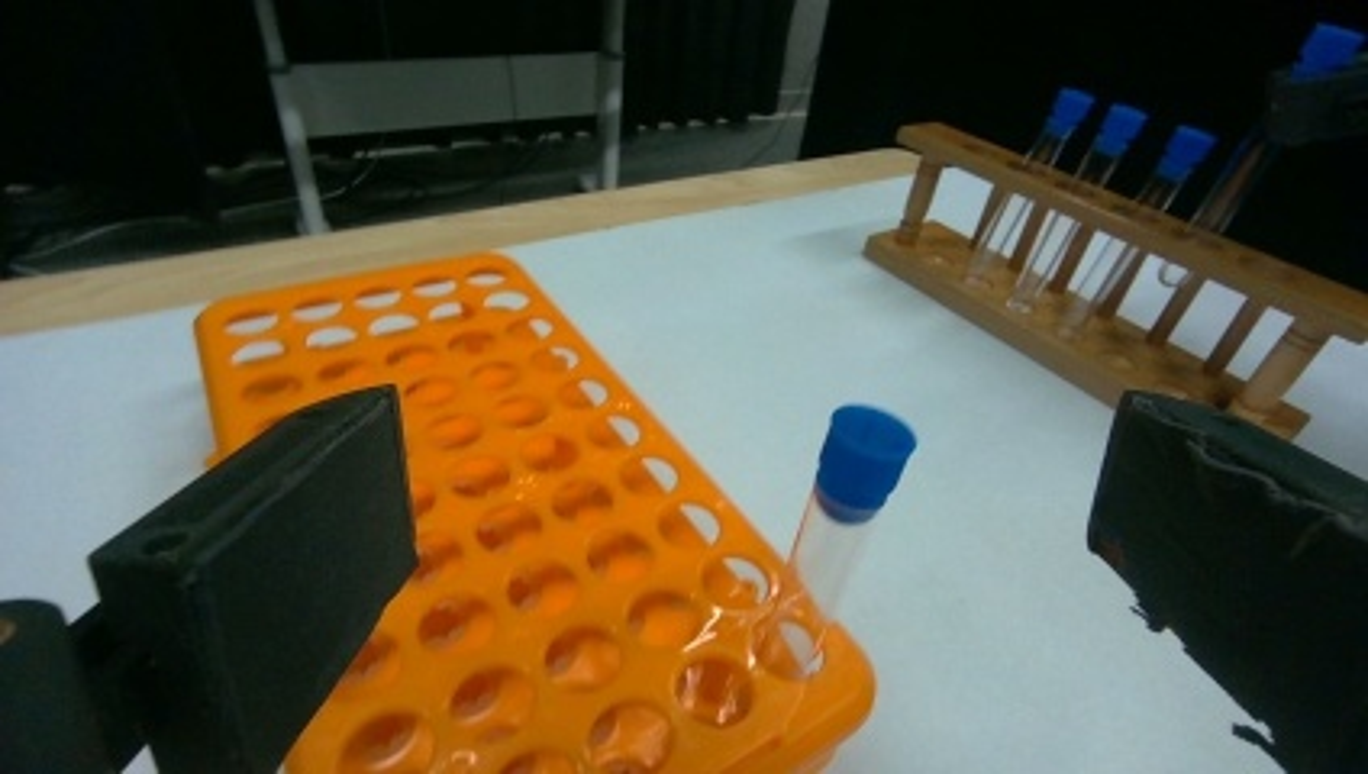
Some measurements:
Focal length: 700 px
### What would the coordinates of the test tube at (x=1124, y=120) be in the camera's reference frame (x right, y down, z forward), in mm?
(211, -128, 333)

